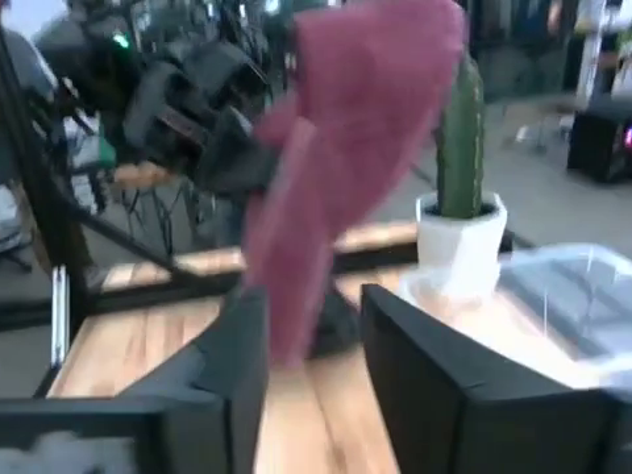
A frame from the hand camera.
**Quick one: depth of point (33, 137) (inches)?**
24.1 inches

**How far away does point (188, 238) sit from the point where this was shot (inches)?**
110.8 inches

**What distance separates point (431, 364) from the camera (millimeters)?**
70 millimeters

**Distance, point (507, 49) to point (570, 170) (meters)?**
1.905 meters

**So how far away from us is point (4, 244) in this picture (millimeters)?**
3013 millimeters

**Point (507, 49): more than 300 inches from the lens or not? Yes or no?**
No

